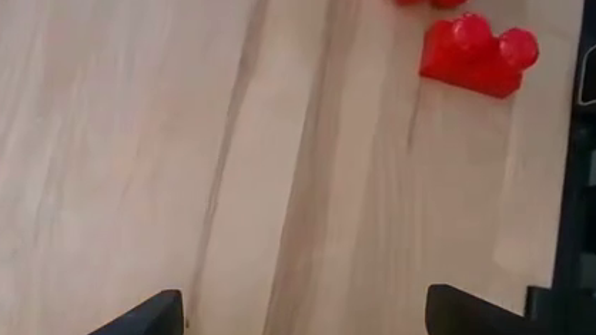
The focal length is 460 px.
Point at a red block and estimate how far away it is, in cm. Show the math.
Location: (475, 60)
Endpoints: (425, 38), (526, 68)
Size in pixels = sqrt((526 - 425)^2 + (68 - 38)^2) = 105 px
Actual size ≈ 6.4 cm
Distance from the camera = focal length * actual size / size in pixels = 460 * 6.4 / 105 = 28.0 cm
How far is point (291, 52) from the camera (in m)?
0.294
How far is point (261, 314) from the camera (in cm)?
27.4
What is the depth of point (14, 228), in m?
0.259
